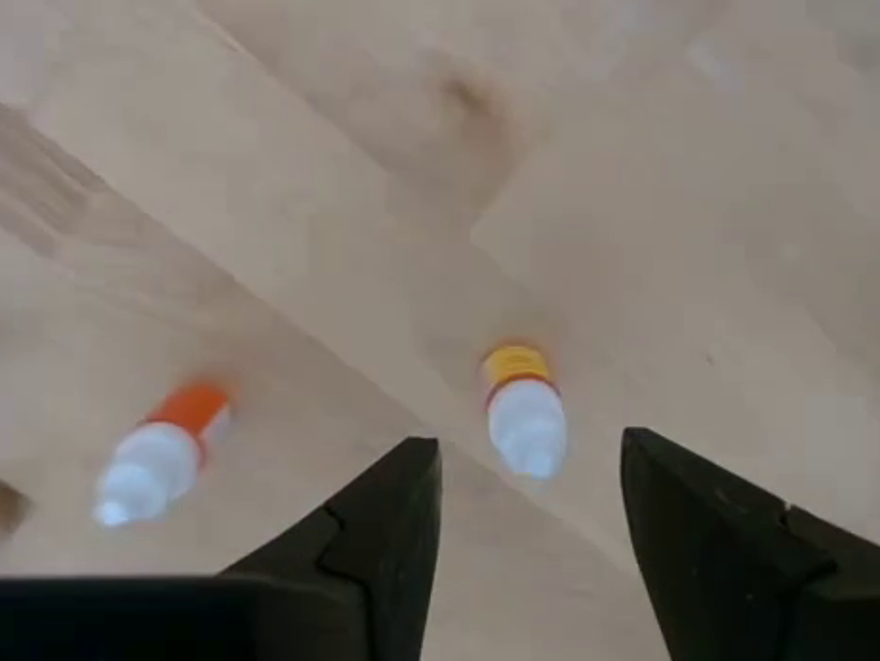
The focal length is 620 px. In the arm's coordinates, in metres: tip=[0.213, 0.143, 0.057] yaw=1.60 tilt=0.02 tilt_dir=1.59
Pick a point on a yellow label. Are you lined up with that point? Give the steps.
Yellow label: at (515, 360)
Spot straight below the gripper: (506, 330)
Error right in the image ≈ 0.002 m
Error up in the image ≈ -0.006 m
Image right, in the arm's axes = (cos(yaw), sin(yaw)) = (cos(1.60), sin(1.60)) = (-0.029, 1.000)
Image up, in the arm's axes = (-sin(yaw), cos(yaw)) = (-1.000, -0.029)
Move = error right * image right + error up * image up = 0.002 * (-0.029, 1.000) + (-0.006) * (-1.000, -0.029) = (0.006, 0.002) m
Target = tip + move = (0.213, 0.143) + (0.006, 0.002) = (0.219, 0.145) m
Length of the move = sqrt(0.006^2 + 0.002^2) = 0.006 m
Lined up (within 0.02 m)? 0.006 < 0.02, so yes
